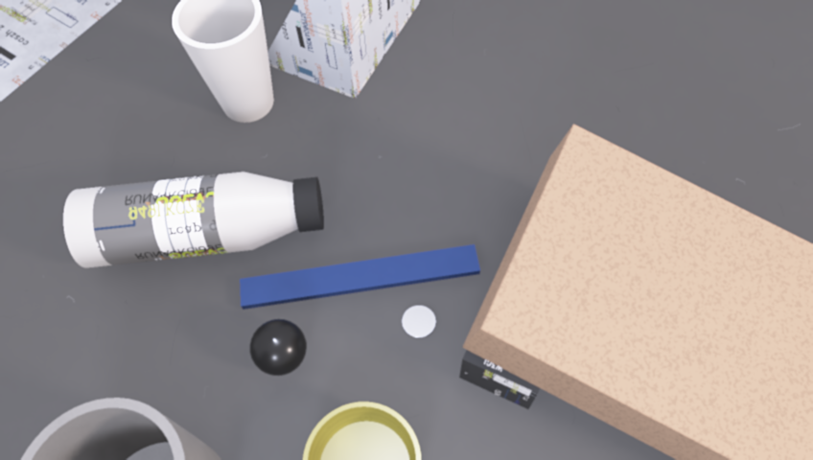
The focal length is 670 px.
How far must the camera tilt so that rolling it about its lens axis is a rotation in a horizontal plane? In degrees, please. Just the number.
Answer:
28
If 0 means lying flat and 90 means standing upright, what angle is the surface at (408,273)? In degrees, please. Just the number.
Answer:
0
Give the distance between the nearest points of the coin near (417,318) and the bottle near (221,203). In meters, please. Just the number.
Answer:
0.06
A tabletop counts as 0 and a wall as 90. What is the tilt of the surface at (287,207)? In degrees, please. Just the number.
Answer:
37
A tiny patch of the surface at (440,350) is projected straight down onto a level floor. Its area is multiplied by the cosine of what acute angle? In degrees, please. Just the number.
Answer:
0
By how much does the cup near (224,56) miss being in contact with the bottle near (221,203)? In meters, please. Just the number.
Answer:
0.05
